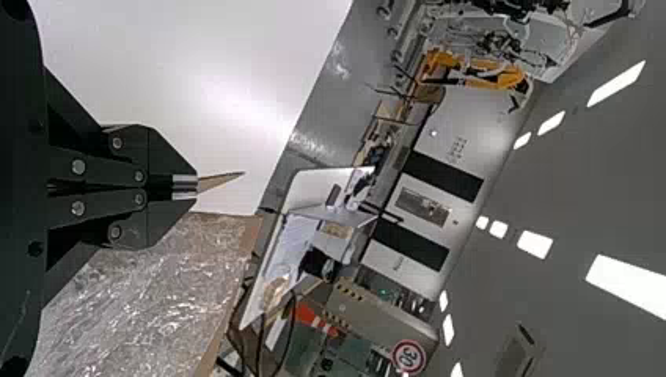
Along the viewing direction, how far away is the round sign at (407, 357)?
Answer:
4.62 m.
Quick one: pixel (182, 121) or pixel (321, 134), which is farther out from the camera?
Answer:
Pixel (321, 134).
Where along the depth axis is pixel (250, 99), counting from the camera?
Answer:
0.48 m.
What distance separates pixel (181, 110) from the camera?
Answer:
0.38 m.
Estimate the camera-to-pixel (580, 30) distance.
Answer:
2.49 m.
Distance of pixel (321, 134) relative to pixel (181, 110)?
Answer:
2.94 m.
